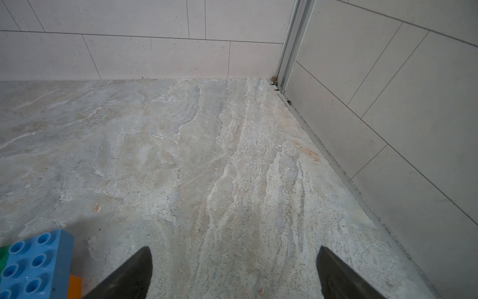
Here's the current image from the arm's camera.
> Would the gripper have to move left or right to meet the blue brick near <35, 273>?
left
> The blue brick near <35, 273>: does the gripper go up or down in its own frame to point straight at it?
down
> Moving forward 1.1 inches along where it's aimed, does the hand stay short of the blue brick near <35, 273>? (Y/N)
N
